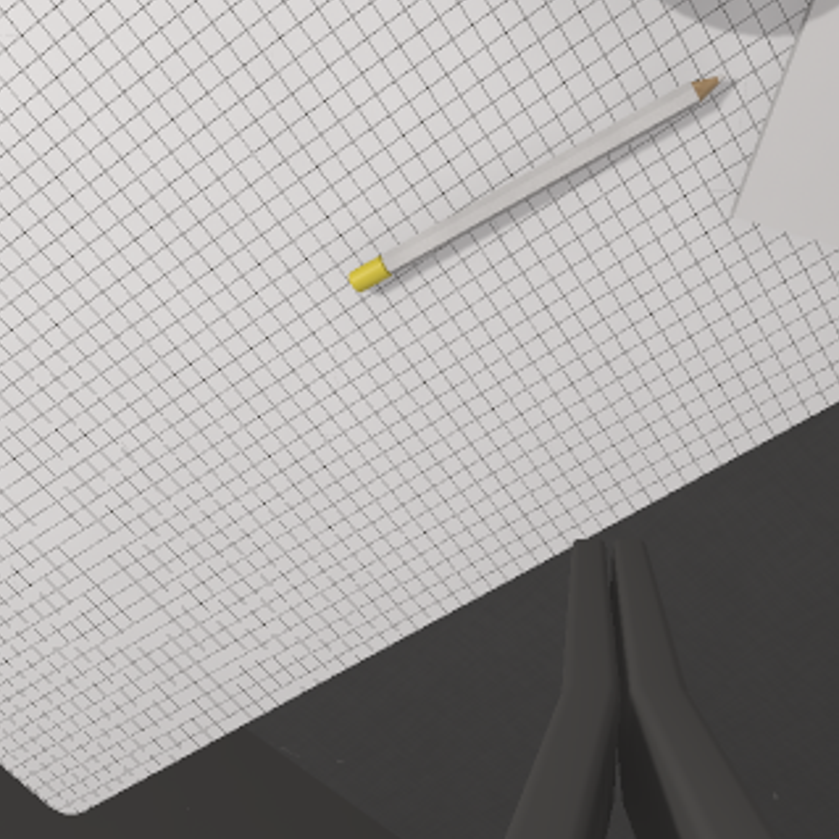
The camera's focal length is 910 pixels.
Measured sideways from the fingers, the position of the pencil is 0.5 in left.
The lateral offset of pixel [56, 706] from the gripper fingertips is 9.3 in left.
The gap between the jaw tips and pixel [524, 35] is about 9.1 in.
I need to move sideways to line up with pixel [109, 101], and the move is 6.3 in left.
Only counting the approach direction, pixel [56, 706] is forward of the fingertip plane by 8.2 in.
Along where the gripper points, the separation between its tips and the pencil is 8.4 in.
For the fingers to point right at the pencil, the wrist-cam view says move up.
